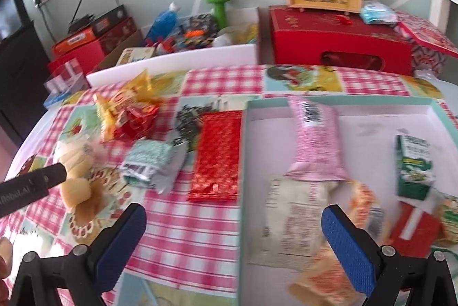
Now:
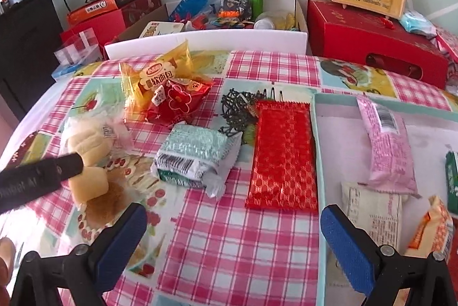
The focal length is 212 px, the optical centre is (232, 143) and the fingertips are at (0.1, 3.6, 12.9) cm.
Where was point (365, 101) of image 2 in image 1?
[297, 100]
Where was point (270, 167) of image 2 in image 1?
[207, 167]
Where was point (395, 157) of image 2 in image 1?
[316, 148]
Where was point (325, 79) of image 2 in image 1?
[269, 84]
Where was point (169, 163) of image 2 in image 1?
[129, 170]
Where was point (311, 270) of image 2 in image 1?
[235, 251]
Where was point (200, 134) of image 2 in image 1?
[153, 146]
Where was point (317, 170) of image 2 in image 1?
[241, 167]
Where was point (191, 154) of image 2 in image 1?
[144, 161]
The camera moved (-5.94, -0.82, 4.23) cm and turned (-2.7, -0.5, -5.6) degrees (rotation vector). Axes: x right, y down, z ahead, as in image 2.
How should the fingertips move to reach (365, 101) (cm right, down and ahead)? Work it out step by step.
Match in image 1: (297, 100)
Lens distortion: too large to triangulate
Estimated depth ≈ 18.8 cm
Right of the camera ≈ 14.0 cm
Down from the camera ≈ -4.4 cm
From the fingertips = (right, down, depth) - fingertips = (14.0, -4.4, 18.8) - (0.1, 3.6, 12.9) = (13.9, -8.0, 5.9) cm
Between the fingers? no
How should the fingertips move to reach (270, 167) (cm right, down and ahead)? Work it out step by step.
Match in image 1: (207, 167)
Lens distortion: small
Without the rotation = (207, 167) rotated by (2.7, 0.5, 5.6) degrees = (207, 154)
Parallax in x = 207 - 270 = -63 px
Pixels from centre = 207 - 232 = -25 px
Depth = (focal length * move right - pixels from centre * move ahead) / parallax = (212 * (-5.94) - (-25) * 4.23) / (-63) = (-1259.28 - (-105.75)) / (-63) = -1153.53 / (-63) = 18.3 cm
Right of the camera = (x - centre x) * depth / focal length = (270 - 232) * 18.3 / 212 = 3.3 cm
Down from the camera = (y - centre y) * depth / focal length = (167 - 143) * 18.3 / 212 = 2.1 cm
From the fingertips = (right, down, depth) - fingertips = (3.3, 2.1, 18.3) - (0.1, 3.6, 12.9) = (3.2, -1.5, 5.4) cm
Between the fingers? no
